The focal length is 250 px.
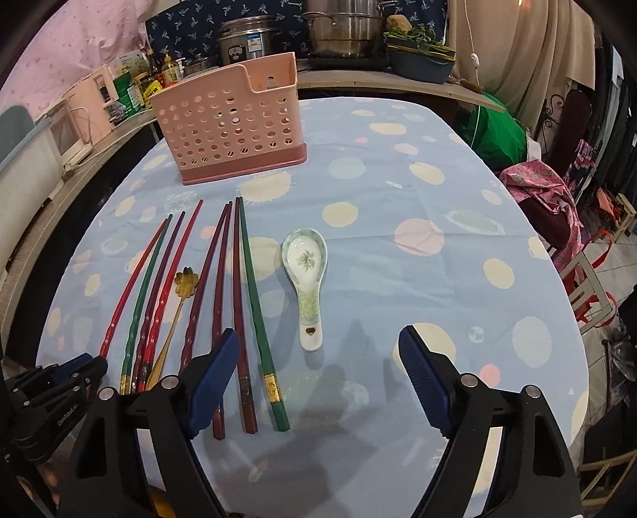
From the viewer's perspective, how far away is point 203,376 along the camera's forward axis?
74 mm

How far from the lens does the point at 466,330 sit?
6.34 inches

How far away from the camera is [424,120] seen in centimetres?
39.6

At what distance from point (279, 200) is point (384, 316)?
16.6 cm

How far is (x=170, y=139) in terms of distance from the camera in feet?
0.819

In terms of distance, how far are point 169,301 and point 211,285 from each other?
0.047 metres

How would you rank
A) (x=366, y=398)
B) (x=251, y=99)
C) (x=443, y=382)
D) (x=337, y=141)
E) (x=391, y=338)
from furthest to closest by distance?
(x=337, y=141) > (x=251, y=99) > (x=391, y=338) > (x=366, y=398) > (x=443, y=382)

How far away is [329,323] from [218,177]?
0.250 metres

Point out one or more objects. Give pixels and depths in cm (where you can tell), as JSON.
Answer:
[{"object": "blue cloth", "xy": [398, 207], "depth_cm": 23.8}, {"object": "rice cooker", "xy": [249, 40]}, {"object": "white spoon", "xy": [305, 271], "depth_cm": 19.9}]

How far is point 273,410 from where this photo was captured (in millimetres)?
139

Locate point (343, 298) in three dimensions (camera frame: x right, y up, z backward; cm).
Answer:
(1.8, -2.3, -18.7)

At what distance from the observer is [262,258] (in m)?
0.216

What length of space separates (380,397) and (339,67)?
900 mm

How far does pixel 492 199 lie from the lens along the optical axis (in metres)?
0.246

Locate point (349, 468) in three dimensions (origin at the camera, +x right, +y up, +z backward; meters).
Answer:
(0.018, -0.125, -0.115)

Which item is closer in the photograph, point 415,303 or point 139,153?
point 415,303

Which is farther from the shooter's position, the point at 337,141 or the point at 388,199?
the point at 337,141

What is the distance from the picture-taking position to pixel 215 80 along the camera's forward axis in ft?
0.637
